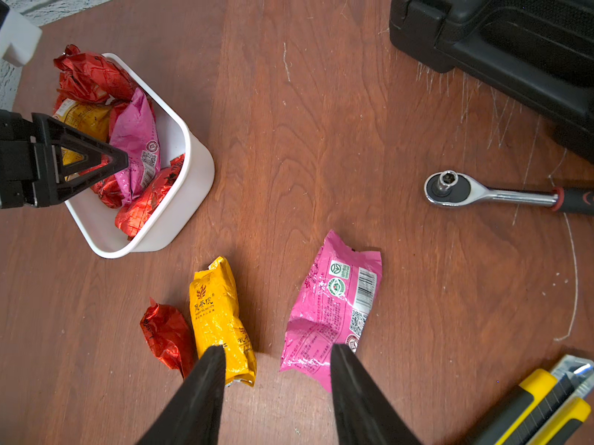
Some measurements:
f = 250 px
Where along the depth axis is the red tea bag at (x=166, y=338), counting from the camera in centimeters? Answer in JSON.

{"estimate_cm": 23.4}

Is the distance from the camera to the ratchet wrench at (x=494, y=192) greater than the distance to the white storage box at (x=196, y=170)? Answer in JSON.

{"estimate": false}

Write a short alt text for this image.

Colorful foil packets and hand tools on a wood-grain tabletop, seen from a gripper's camera.

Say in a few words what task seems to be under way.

Sorting small packets into a container

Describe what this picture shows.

A robot gripper is over a brown wood-grain surface with small shiny red, yellow and pink packets, some of them in a white container, alongside a ratchet, yellow-and-black cutters and a black case.

